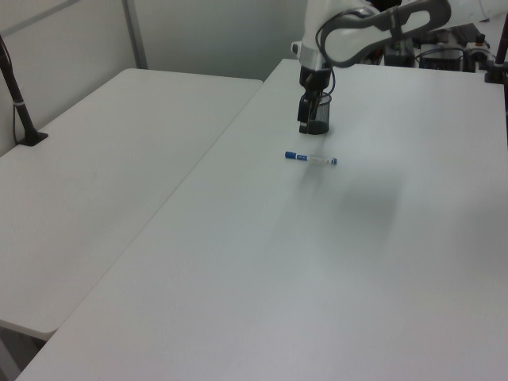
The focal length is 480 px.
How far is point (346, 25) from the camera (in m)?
0.974
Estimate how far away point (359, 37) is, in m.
0.968
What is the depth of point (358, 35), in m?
0.967
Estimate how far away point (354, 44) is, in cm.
97.5
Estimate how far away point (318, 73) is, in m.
1.152
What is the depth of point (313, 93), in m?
1.187
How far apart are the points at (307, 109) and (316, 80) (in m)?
0.072
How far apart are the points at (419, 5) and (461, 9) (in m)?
0.077
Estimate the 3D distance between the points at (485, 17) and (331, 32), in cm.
28.9
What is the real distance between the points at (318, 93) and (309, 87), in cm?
5.7
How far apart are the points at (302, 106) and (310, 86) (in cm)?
5.3
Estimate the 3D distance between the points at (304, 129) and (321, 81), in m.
0.132
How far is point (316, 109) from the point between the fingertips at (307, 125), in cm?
4.8
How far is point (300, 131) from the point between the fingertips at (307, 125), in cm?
4.9
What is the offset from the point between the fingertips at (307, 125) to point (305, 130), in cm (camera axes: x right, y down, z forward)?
-1.1, 2.0, -4.5
